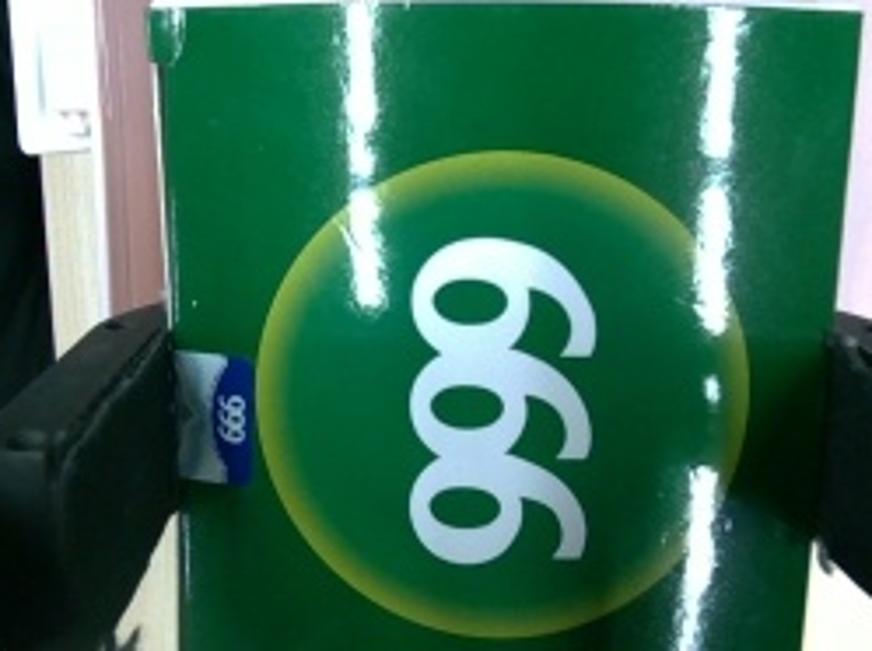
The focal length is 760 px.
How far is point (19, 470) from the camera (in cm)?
6.4
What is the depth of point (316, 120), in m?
0.081
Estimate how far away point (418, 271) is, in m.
0.083
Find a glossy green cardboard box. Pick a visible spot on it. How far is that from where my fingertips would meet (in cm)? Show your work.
Where the fingertips would meet: pixel (472, 334), depth ≈ 11.2 cm
Glossy green cardboard box: pixel (502, 194), depth ≈ 8.1 cm
Forward = object depth - fingertip depth = 8.1 - 11.2 = -3.1 cm
Right of the fingertips ≈ 0.1 cm
Down from the fingertips ≈ -1.7 cm
Straight-line distance = sqrt(forward^2 + right^2 + down^2) = sqrt((-3.1)^2 + 0.1^2 + (-1.7)^2) = 3.5 cm
